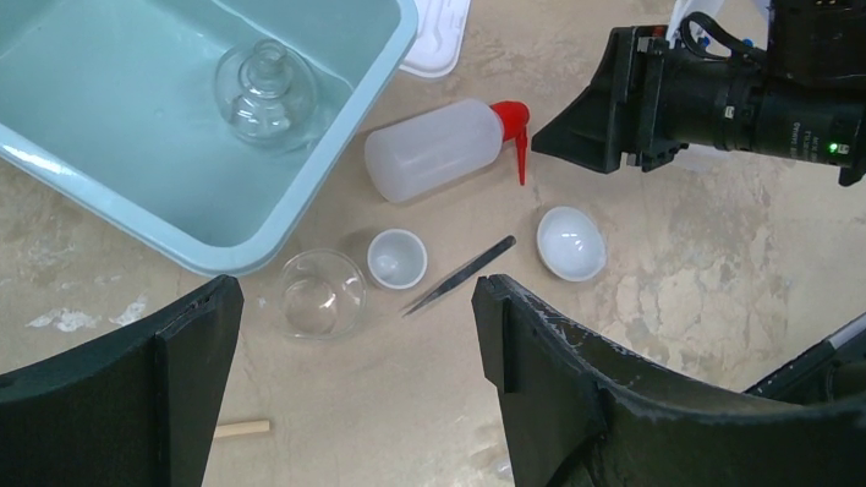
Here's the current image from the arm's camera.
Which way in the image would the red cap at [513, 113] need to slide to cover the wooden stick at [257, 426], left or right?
Left.
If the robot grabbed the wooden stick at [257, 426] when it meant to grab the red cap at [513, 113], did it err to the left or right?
Left.
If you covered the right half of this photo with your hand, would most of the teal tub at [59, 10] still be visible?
Yes.
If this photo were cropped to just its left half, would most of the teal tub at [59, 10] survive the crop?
Yes.
